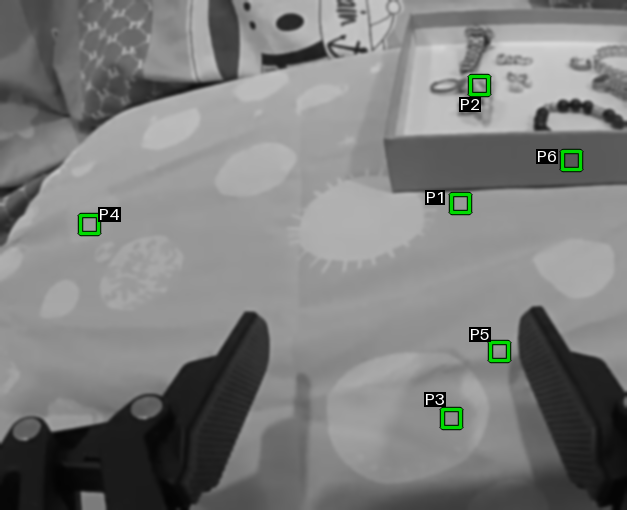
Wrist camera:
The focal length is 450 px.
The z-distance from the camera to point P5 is 14.9 cm.
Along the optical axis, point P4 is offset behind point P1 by 6.7 cm.
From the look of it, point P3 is 13.8 cm from the camera.
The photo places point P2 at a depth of 26.9 cm.
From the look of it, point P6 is 18.1 cm from the camera.
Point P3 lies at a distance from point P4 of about 24.3 cm.
